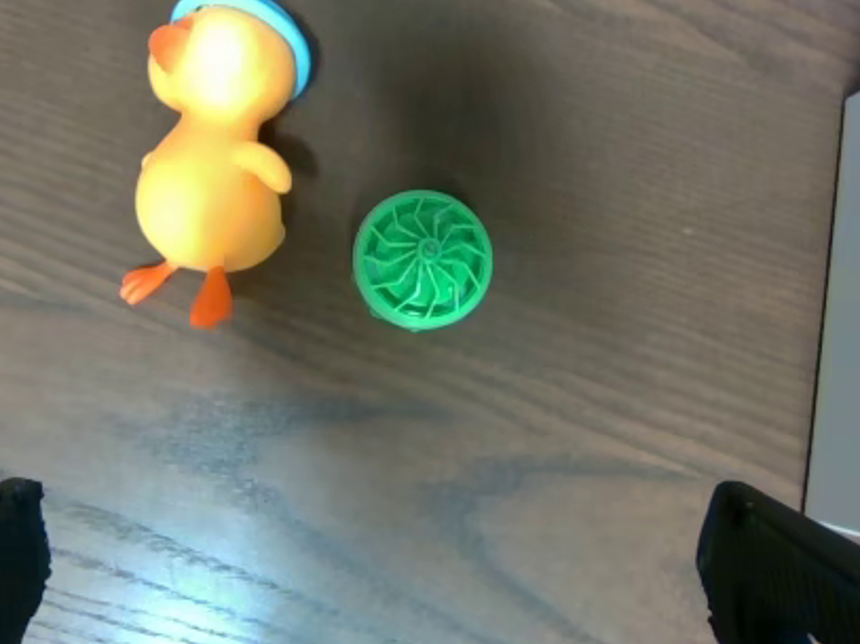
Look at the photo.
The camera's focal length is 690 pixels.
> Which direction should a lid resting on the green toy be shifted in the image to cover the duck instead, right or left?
Left.
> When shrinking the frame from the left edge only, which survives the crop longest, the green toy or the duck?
The green toy.
